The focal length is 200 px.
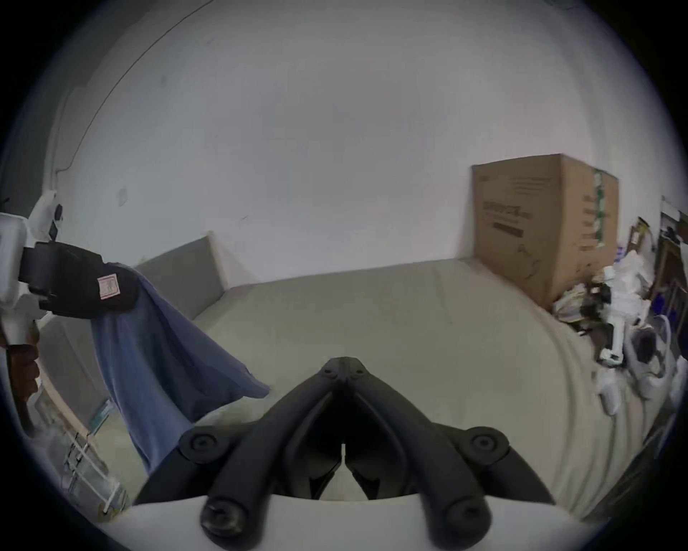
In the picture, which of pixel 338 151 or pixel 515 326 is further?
pixel 338 151

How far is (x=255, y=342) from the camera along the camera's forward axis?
60.2 cm

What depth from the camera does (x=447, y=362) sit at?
0.40 m

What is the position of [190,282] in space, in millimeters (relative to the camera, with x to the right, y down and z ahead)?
(-783, 35, 852)

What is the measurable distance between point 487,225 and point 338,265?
792 millimetres

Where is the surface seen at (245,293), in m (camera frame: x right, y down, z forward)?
(-0.535, 0.098, 1.025)

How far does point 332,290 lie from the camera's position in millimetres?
876

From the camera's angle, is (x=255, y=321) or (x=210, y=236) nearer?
(x=255, y=321)

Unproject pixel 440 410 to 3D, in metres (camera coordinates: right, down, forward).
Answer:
(0.179, 0.250, 0.298)

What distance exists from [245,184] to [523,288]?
4.511 feet

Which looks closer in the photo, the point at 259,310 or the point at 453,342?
the point at 453,342

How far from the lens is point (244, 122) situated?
2.666 ft

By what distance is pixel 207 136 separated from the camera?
2.749 ft

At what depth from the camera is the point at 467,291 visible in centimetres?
66.2

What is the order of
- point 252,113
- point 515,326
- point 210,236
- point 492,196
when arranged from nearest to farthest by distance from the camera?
point 515,326
point 492,196
point 252,113
point 210,236

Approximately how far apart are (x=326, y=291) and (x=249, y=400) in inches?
22.20

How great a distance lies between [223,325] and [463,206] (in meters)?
1.26

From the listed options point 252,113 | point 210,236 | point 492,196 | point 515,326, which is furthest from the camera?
point 210,236

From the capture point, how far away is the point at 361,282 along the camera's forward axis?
35.86 inches

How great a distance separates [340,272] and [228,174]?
0.85 m

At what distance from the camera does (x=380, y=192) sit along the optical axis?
0.92m

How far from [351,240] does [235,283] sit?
2.536 ft

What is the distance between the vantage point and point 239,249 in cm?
109.2
